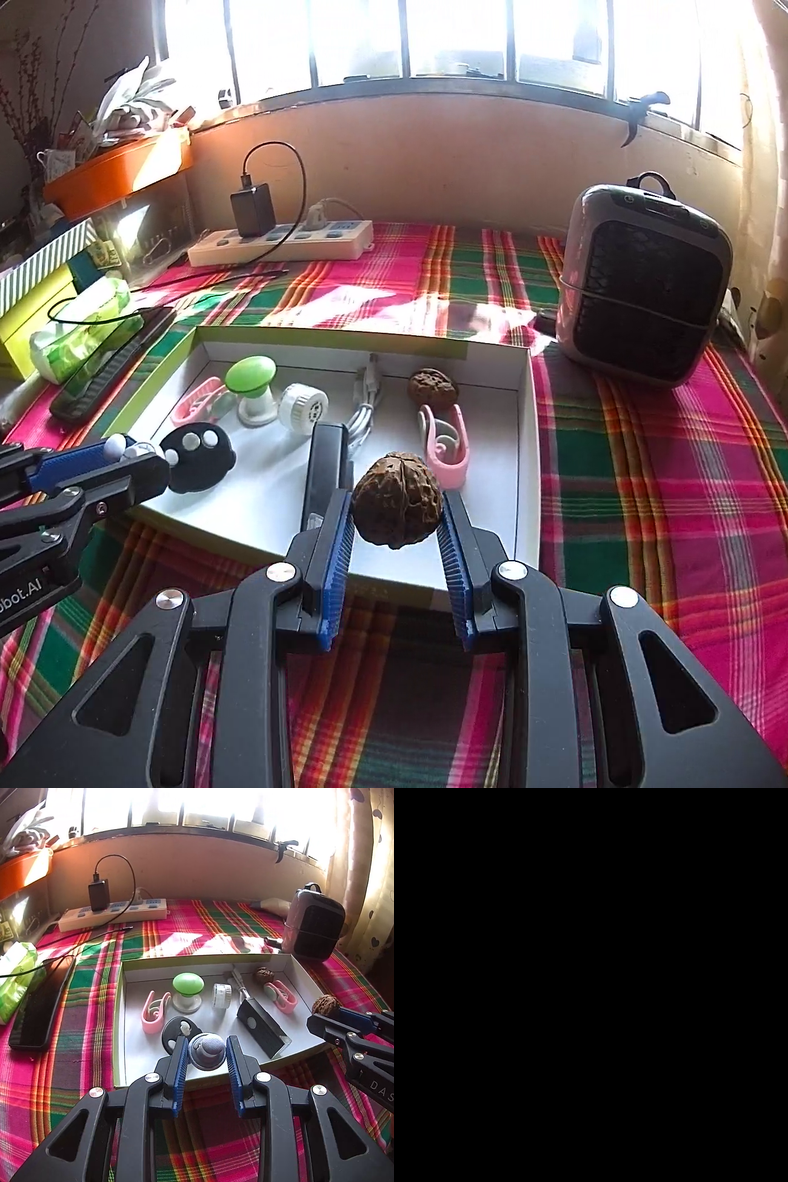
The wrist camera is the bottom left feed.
Q1. Which of the grey round knob at pixel (207, 1051) and the white cardboard tray at pixel (303, 976) is at the front, depth-wise?
A1. The grey round knob

Q2. i need the depth for the spot at pixel (358, 1024)
A2. 120 mm

Q3. What is the Euclidean distance between the grey round knob at pixel (207, 1051) and the spot at pixel (108, 1032)?
A3. 127 mm

Q4. Give the 3D distance separating the spot at pixel (217, 868) and the white cardboard tray at pixel (303, 976).
A4. 401 mm

